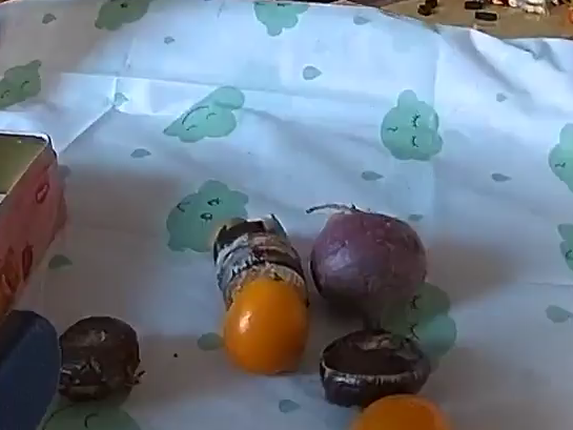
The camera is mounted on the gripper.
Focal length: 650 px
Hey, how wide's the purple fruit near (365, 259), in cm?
5.0 centimetres

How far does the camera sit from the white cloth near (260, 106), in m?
0.468 metres

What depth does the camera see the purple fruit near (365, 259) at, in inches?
10.6 inches

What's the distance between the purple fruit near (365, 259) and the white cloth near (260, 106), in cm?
22.1 centimetres

